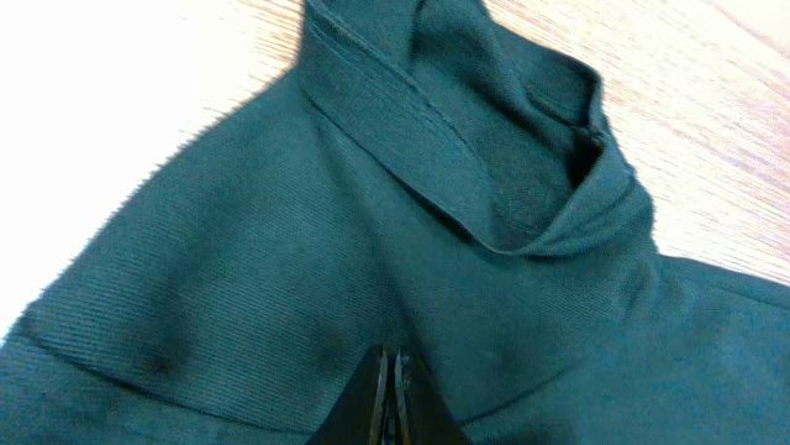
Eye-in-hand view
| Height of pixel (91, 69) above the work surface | 0cm |
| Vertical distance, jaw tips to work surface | 2cm |
